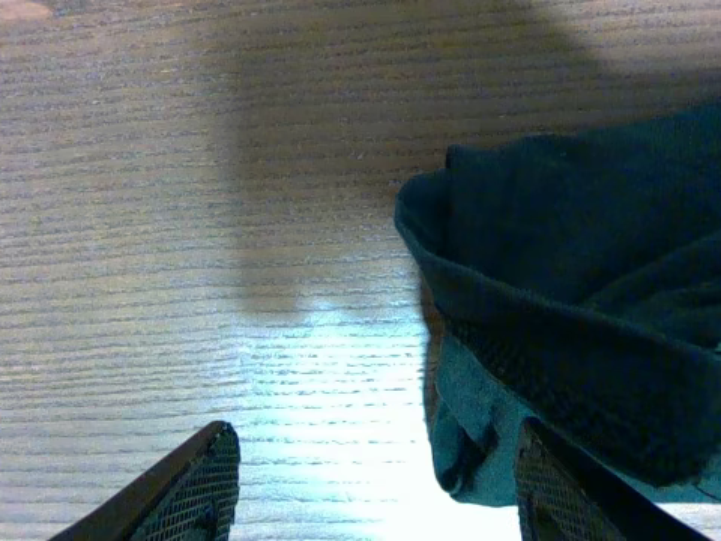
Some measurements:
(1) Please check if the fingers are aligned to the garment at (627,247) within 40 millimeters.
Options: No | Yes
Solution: No
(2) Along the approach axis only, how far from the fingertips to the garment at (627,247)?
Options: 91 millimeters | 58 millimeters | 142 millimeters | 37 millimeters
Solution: 58 millimeters
